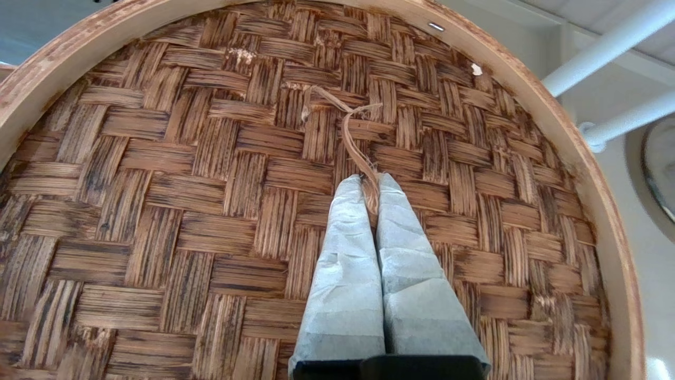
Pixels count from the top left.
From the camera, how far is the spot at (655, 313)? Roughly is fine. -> 55 centimetres
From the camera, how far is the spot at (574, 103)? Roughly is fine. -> 61 centimetres
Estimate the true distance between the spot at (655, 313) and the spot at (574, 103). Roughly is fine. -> 38 centimetres
